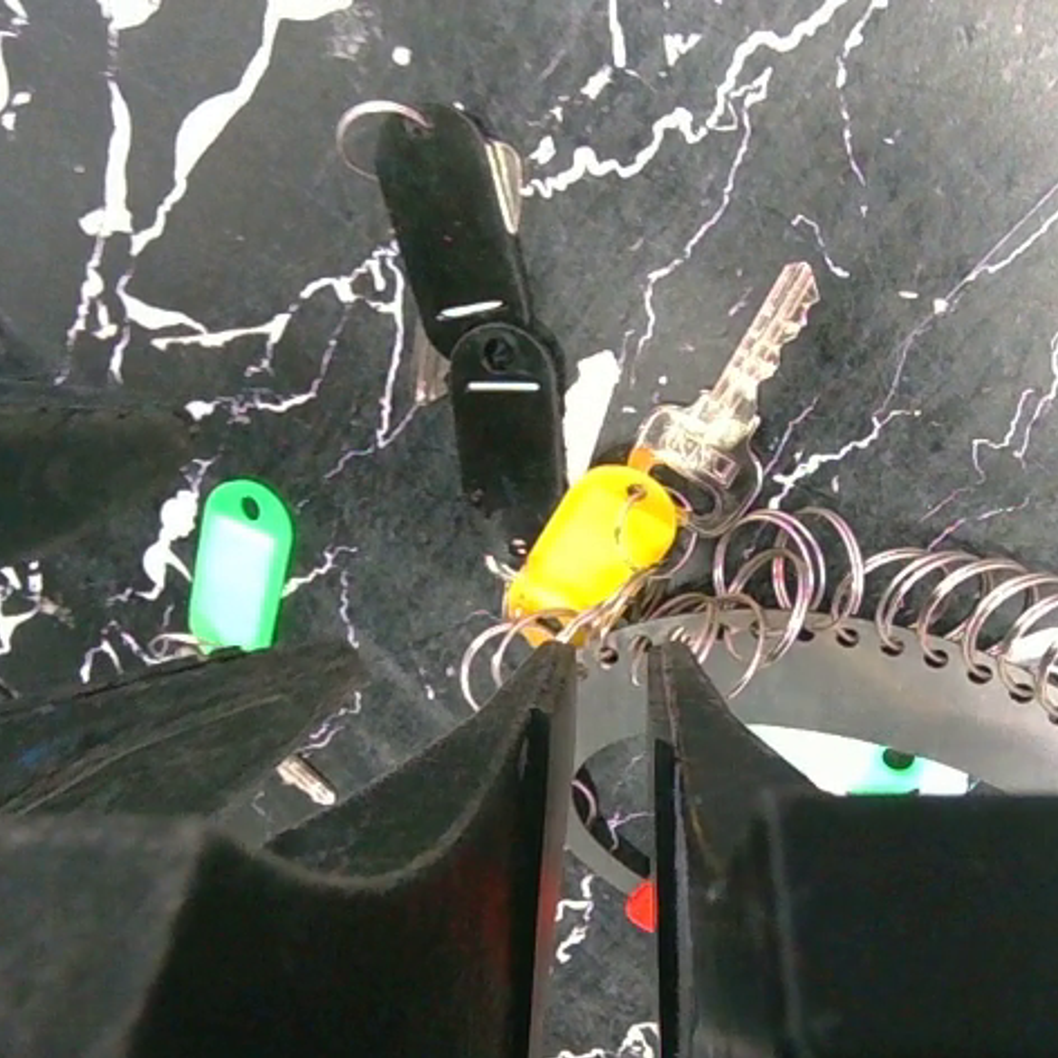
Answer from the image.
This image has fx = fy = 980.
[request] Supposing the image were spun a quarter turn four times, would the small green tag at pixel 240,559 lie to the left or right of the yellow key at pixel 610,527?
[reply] left
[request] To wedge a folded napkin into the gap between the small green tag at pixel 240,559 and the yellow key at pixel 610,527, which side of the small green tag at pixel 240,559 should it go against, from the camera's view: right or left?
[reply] right
